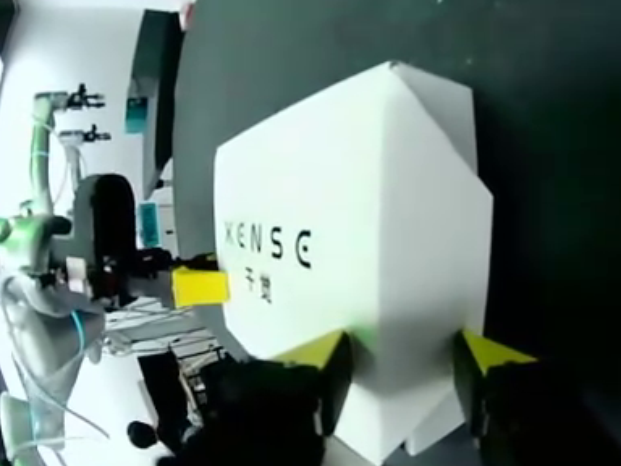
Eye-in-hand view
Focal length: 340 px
<question>Do you think the spot at pixel column 152, row 146 or the box at pixel column 343, row 243 is closer to the camera?</question>
<answer>The box at pixel column 343, row 243.</answer>
<question>Report the depth value at the spot at pixel column 374, row 62. Report lengths in cm.</question>
<answer>Roughly 15.5 cm.</answer>
<question>Find the depth of the spot at pixel column 597, row 235. Report lengths in cm.</question>
<answer>Roughly 7.6 cm.</answer>
<question>Depth estimate for the spot at pixel column 576, row 97, please. Report lengths in cm.</question>
<answer>Roughly 7.6 cm.</answer>
<question>What depth does the camera see the spot at pixel column 463, row 89 at? Report lengths in cm.</question>
<answer>Roughly 10.5 cm.</answer>
<question>closer one? the spot at pixel column 180, row 33 / the spot at pixel column 115, row 135</question>
<answer>The spot at pixel column 180, row 33.</answer>
<question>What is the distance between the spot at pixel column 115, row 135 and the box at pixel column 343, row 243, measured point to point? Report lengths in cm.</question>
<answer>Roughly 324.1 cm.</answer>
